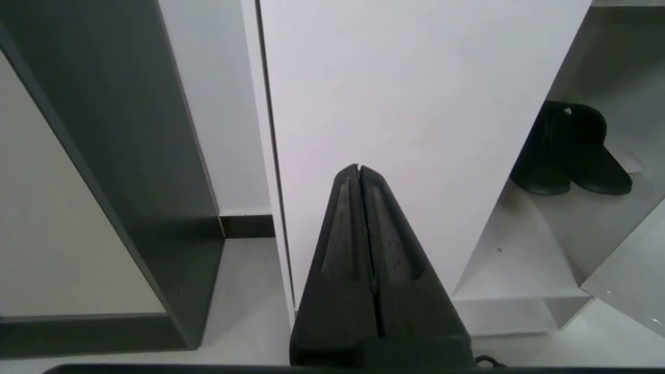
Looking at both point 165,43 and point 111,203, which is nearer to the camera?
point 111,203

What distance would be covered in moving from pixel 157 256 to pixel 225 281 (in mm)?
255

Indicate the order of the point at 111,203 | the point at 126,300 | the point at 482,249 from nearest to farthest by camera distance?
1. the point at 111,203
2. the point at 126,300
3. the point at 482,249

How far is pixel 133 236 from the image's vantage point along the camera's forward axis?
0.383 meters

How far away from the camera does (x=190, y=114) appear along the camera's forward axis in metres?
0.562

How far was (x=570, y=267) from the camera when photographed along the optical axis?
544 millimetres

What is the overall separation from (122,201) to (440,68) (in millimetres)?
344

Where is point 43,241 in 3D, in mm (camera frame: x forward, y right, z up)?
(367, -316, -55)

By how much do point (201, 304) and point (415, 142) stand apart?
1.570ft

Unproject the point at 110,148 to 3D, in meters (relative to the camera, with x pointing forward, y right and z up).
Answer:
(0.347, -0.228, 0.045)

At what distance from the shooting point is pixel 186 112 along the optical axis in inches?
21.56

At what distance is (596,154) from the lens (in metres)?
0.422

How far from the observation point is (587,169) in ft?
1.326

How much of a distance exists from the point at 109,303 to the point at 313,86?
420mm

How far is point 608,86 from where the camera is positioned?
48.3 cm

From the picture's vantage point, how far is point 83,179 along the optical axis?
1.034 ft

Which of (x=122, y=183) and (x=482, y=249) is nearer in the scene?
(x=122, y=183)

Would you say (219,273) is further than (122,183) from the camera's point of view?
Yes

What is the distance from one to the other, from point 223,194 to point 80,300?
298 millimetres

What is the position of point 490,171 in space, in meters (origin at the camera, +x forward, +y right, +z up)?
(0.340, 0.159, 0.020)

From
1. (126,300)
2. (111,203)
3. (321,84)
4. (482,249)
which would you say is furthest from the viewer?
(482,249)

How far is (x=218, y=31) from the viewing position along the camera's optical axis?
0.478 metres

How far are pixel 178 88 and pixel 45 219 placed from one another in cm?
25.9
